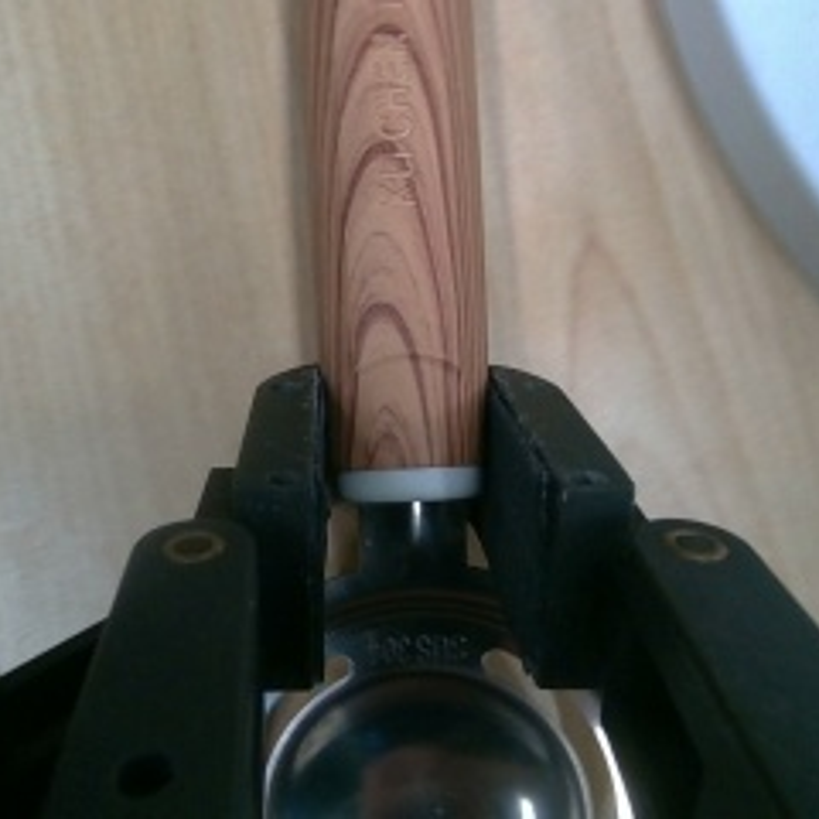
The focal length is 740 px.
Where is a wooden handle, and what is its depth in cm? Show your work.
Pixel: (394, 87)
Opposite edges: (319, 252), (479, 246)
Size in pixels = sqrt((479 - 319)^2 + (252 - 246)^2) = 160 px
Real size ≈ 1.9 cm
Distance = focal length * real size / size in pixels = 740 * 1.9 / 160 = 8.8 cm
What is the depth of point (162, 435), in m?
0.11
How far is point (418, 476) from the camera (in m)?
0.09
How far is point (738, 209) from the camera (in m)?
0.11
